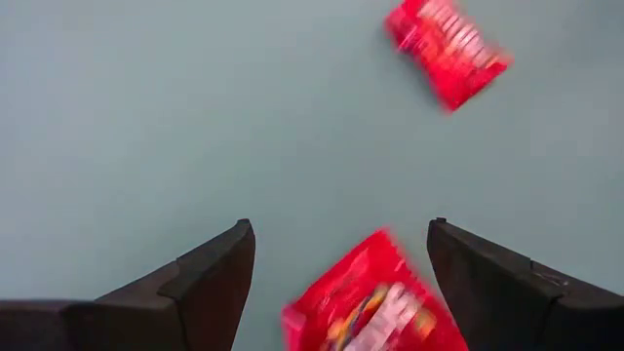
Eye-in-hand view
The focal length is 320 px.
fingers to the wrapper seen at 375,307 how far
Roughly is fine. Answer in a sentence.
Answer: The gap between the jaw tips and the wrapper seen at 375,307 is about 5 cm.
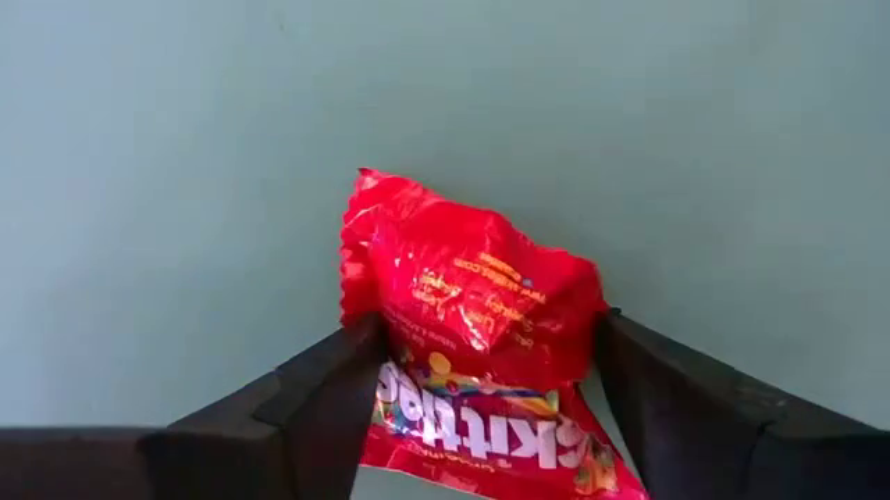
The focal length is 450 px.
fingers to the red candy seen at 473,300 how far
Roughly is fine. Answer in a sentence.
Answer: The gap between the jaw tips and the red candy seen at 473,300 is about 3 cm.
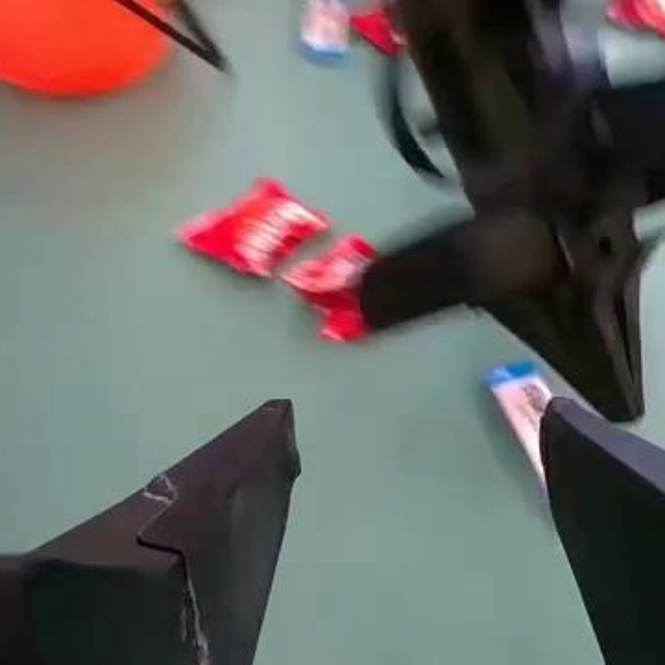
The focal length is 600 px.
fingers to the blue-and-white candy seen at 525,407 how far
Roughly is fine. Answer in a sentence.
Answer: The gap between the jaw tips and the blue-and-white candy seen at 525,407 is about 24 cm.
